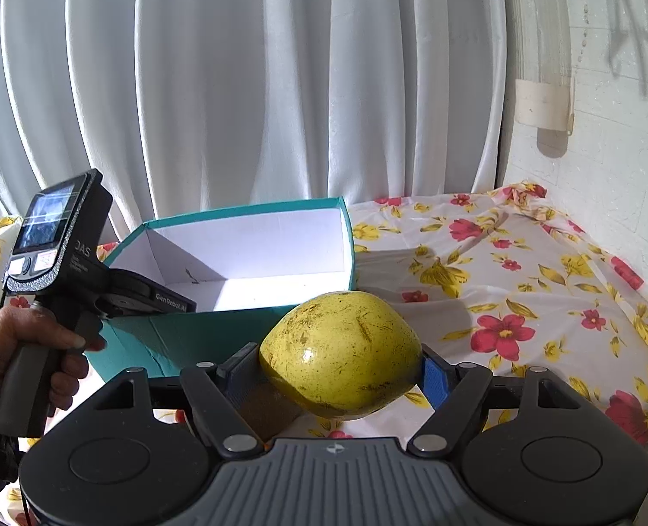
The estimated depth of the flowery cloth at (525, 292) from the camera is 35.8 cm.
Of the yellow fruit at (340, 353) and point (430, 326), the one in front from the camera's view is the yellow fruit at (340, 353).
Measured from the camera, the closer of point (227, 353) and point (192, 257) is point (227, 353).
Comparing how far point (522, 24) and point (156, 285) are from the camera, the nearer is point (156, 285).
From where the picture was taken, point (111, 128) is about 45.0 cm away.
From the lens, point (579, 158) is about 40.3 cm away.
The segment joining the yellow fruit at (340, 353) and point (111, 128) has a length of 58.9 cm.
